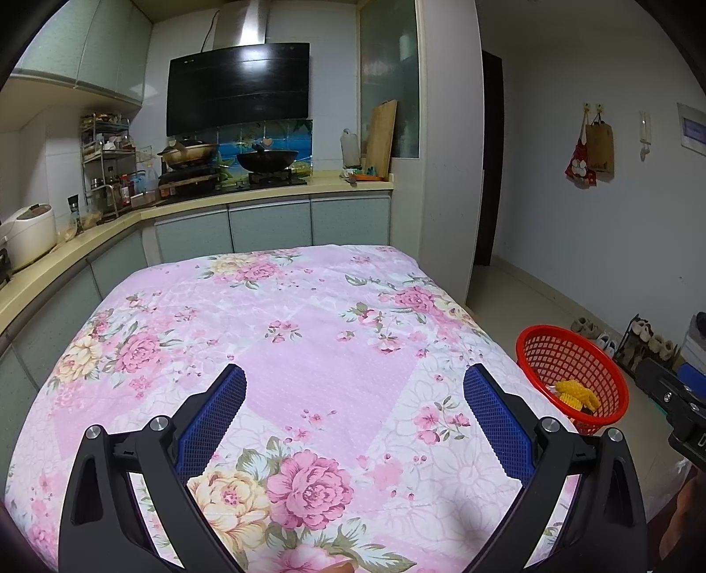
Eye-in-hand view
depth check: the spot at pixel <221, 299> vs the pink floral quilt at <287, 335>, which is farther spot at pixel <221, 299>
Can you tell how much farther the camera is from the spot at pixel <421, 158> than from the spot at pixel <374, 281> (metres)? 0.467
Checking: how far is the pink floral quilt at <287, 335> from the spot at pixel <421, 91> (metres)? 0.995
